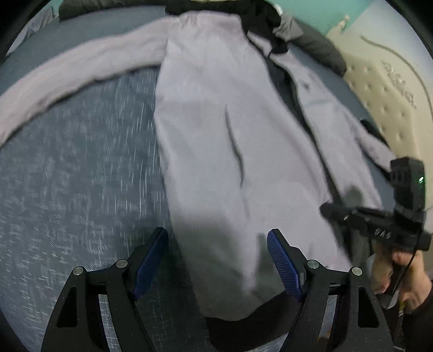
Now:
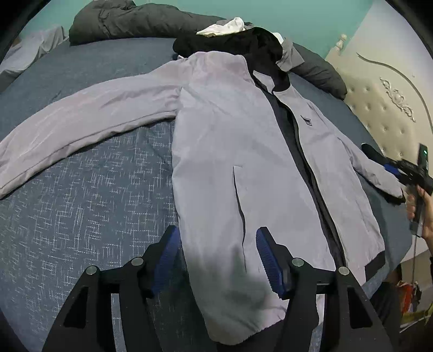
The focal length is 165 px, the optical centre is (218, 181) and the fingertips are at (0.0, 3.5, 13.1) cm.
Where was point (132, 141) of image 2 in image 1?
[113, 88]
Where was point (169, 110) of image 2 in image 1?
[154, 58]
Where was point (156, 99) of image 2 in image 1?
[141, 49]
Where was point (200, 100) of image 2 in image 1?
[189, 51]
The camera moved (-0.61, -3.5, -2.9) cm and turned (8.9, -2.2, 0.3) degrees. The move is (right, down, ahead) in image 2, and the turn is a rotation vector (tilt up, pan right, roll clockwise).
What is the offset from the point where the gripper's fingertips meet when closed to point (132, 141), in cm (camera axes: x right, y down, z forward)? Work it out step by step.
Same point in image 1: (113, 88)
Lens distortion: too large to triangulate
Depth by eye ≈ 20.3 cm
Right of the camera ≈ -12.1 cm
Down from the camera ≈ -5.6 cm
Offset = (right, down, depth) - fingertips = (-12.1, -5.6, 20.3) - (0.0, 3.5, 13.1) = (-12.1, -9.1, 7.2) cm
Would closing now pinch that exact spot? no
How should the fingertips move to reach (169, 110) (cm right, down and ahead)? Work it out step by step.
Same point in image 1: (154, 58)
Lens distortion: too large to triangulate
Depth by eye ≈ 23.6 cm
Right of the camera ≈ -7.8 cm
Down from the camera ≈ -11.3 cm
Offset = (right, down, depth) - fingertips = (-7.8, -11.3, 23.6) - (0.0, 3.5, 13.1) = (-7.8, -14.8, 10.5) cm
Would closing now pinch that exact spot? no
